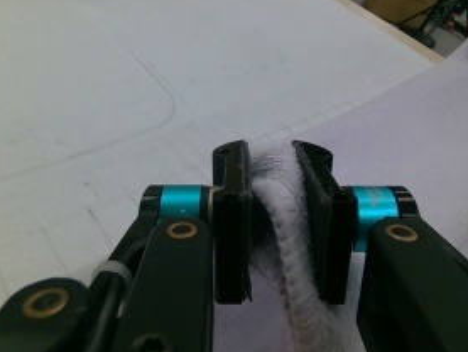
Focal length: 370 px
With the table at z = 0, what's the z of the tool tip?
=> To bring its tips level with the table, the hand must descend 0.062 m.
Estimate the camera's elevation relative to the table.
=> The lens's height over the table is 0.140 m.
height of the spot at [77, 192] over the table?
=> Relative to the table, the height of the spot at [77, 192] is 0.000 m.
